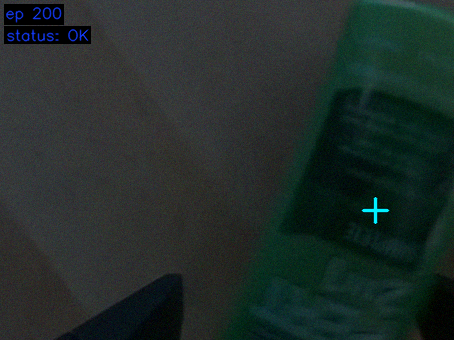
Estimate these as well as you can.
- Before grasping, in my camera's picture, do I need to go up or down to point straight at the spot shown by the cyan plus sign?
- up
